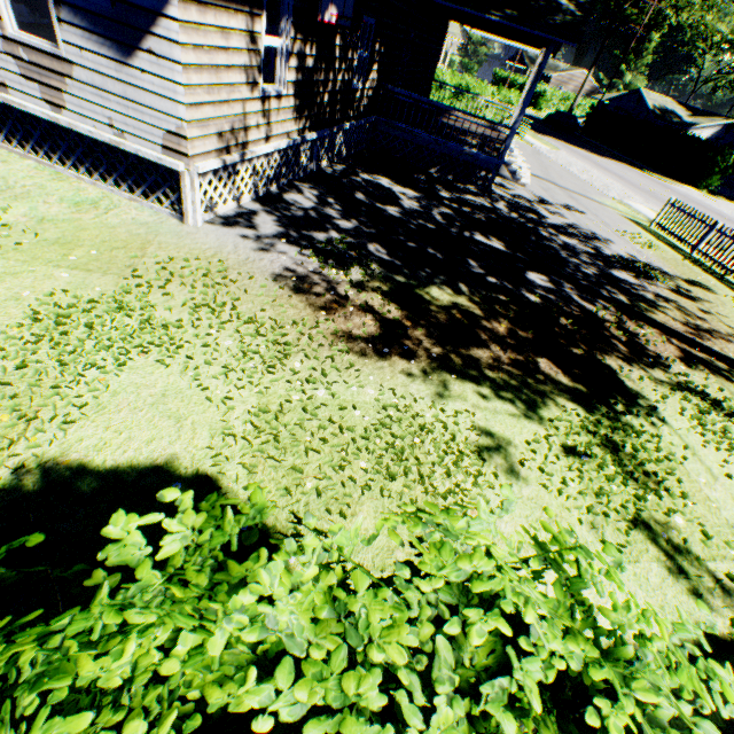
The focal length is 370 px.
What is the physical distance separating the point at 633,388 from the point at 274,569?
7340 mm

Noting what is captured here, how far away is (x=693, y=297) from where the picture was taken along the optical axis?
10773mm

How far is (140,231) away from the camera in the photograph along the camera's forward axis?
629 centimetres

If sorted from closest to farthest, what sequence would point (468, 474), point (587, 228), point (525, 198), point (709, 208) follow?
point (468, 474) → point (587, 228) → point (525, 198) → point (709, 208)

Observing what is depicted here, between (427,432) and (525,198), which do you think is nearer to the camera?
(427,432)

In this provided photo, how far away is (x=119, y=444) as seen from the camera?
3.54 meters

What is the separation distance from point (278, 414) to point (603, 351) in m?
6.41

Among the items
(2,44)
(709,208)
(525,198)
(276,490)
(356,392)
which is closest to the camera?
(276,490)

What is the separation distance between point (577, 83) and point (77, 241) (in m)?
92.7

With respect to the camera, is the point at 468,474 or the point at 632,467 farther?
the point at 632,467

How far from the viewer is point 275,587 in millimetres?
1070

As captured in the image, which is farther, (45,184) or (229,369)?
(45,184)

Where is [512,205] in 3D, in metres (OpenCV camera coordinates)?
(5.24, -5.82, 13.26)

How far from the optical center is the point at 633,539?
4176mm

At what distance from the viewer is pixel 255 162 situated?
7.87 metres

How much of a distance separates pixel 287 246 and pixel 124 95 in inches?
127

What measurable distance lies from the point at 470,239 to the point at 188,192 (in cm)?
682

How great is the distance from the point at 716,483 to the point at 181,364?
24.3ft

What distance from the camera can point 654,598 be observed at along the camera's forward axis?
3729 millimetres

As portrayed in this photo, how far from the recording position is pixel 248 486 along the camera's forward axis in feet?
4.84

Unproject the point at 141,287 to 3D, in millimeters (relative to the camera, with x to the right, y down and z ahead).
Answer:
(-3224, -1140, 5250)

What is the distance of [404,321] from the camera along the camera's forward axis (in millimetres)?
6234

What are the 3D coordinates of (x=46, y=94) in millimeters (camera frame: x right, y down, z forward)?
(-5343, -4540, 6117)
